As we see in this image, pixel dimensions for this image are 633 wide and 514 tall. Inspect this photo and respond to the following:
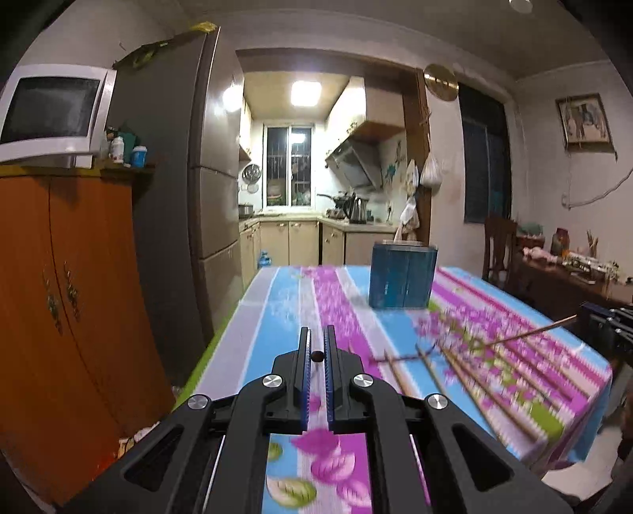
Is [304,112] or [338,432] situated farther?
[304,112]

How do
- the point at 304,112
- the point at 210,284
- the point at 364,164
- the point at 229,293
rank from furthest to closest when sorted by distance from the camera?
the point at 304,112, the point at 364,164, the point at 229,293, the point at 210,284

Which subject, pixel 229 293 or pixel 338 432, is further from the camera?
pixel 229 293

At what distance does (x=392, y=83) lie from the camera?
5.168 feet

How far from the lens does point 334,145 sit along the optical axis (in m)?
2.749

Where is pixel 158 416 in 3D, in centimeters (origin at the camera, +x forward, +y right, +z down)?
(73.0, -66.5, 62.1)

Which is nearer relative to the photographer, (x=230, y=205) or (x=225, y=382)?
(x=225, y=382)

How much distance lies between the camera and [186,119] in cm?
71.0

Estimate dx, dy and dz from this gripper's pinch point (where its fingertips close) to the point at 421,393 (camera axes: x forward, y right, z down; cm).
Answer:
(14.0, 14.1, 12.9)

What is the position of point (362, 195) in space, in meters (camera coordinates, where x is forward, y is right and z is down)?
(2.936, 0.585, -0.926)

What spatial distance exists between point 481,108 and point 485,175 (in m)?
0.725

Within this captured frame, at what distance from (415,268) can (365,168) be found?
2.177 metres

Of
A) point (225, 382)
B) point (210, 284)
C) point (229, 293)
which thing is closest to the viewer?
point (225, 382)

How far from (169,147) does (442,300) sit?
3.497 feet

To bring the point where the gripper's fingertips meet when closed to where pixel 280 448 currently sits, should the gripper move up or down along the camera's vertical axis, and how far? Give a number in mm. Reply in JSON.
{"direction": "down", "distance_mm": 149}

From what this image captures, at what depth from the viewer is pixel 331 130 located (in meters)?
2.859

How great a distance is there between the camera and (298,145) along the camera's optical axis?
11.497ft

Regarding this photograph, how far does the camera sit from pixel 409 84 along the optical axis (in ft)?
4.823

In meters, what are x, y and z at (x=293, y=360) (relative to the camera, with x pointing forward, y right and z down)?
(0.097, -0.009, 0.038)

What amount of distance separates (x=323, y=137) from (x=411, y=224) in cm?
254.4

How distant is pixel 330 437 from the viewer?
0.706 ft

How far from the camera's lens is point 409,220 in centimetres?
171.0

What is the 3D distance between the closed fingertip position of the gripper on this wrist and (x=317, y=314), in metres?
0.379

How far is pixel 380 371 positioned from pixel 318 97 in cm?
315.6

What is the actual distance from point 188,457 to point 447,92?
7.548ft

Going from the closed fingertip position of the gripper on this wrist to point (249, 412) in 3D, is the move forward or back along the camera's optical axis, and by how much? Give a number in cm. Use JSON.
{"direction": "back", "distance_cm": 6.6}

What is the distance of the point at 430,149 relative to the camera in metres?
1.501
